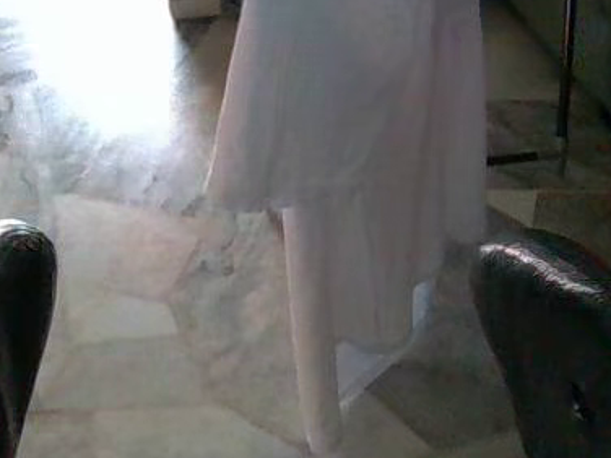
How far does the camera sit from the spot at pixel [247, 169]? about 49.6cm
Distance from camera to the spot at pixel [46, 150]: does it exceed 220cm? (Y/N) N
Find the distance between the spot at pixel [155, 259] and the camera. about 111.7cm
